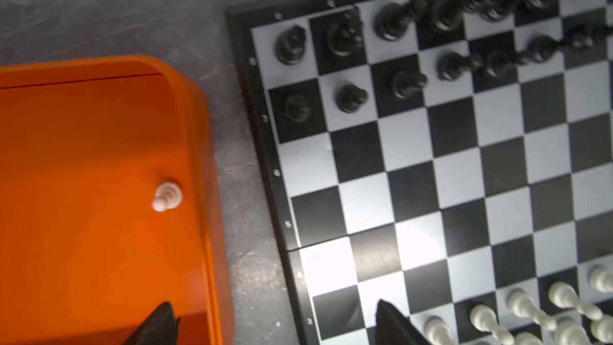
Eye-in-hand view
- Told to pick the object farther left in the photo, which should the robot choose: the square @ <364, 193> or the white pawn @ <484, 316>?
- The square
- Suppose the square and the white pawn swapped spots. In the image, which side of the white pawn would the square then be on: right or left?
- Right
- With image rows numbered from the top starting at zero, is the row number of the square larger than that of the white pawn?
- No
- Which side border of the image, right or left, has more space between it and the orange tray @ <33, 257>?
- Right
